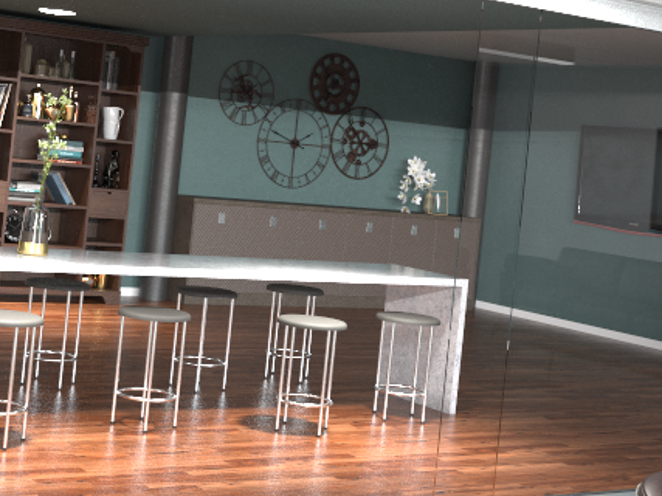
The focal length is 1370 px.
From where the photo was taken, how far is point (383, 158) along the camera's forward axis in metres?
12.1

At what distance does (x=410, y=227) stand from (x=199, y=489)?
6841 millimetres

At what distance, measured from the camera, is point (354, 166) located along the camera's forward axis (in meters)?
11.9

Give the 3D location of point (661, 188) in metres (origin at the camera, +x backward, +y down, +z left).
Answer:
(-5.45, -0.24, -1.29)

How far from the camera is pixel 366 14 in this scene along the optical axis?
7290mm

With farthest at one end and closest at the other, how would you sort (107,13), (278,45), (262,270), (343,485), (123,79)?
1. (278,45)
2. (123,79)
3. (107,13)
4. (262,270)
5. (343,485)

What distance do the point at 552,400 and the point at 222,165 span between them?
6.25m

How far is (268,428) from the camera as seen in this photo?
636cm

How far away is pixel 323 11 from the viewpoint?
735cm

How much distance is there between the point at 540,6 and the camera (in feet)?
16.2

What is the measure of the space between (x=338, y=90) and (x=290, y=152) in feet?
2.33

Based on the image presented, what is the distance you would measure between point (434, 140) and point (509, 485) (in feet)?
24.6

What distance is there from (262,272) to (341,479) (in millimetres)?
1244

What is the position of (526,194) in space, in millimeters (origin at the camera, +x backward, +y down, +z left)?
(-5025, -197, -705)

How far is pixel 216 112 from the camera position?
36.1 ft

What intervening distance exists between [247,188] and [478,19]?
4.56 m

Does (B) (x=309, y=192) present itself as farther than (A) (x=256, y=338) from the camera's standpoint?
Yes

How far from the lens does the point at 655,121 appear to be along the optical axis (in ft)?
17.7

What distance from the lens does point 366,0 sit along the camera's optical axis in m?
6.62

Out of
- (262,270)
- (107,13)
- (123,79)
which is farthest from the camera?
(123,79)

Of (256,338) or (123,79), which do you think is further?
(123,79)

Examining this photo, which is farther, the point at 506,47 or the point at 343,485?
the point at 343,485

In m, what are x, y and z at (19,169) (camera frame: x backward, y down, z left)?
(-9.99, -0.57, 2.29)
